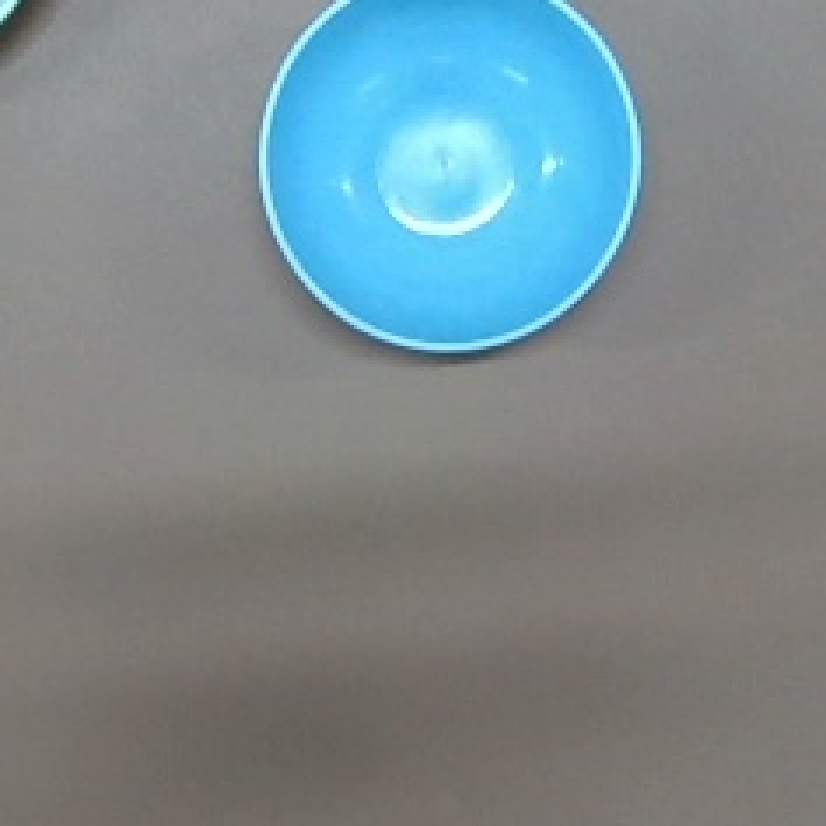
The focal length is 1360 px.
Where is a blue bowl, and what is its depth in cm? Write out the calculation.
Position in the image: (449, 138)
Endpoints: (260, 159), (638, 159)
Size in the image = 638 - 260 = 378 px
Physical size ≈ 13.4 cm
Depth = focal length · physical size / size in the image = 1360 · 13.4 / 378 = 48.2 cm
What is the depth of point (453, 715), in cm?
56.2
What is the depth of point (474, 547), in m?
0.55
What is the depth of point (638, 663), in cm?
55.7
